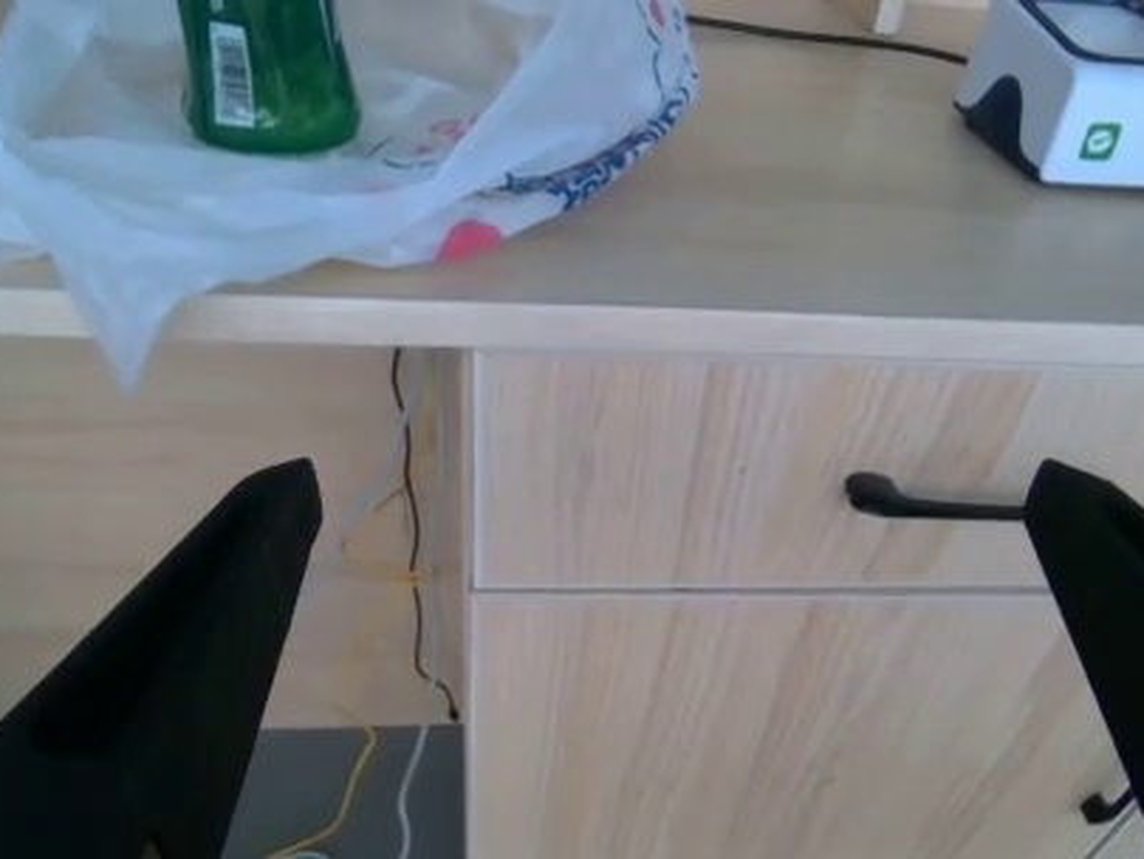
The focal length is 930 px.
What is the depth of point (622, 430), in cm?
36.2
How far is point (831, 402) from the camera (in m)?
0.364
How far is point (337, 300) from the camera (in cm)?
30.7
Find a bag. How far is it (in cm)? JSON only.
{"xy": [521, 94], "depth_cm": 32.3}
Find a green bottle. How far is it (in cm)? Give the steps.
Pixel: (269, 94)
Endpoints: (190, 77), (351, 77)
Size in the image = 351 − 190 = 161 px
Real size ≈ 5.8 cm
Depth = focal length × real size ÷ size in the image = 930 × 5.8 ÷ 161 = 33.5 cm
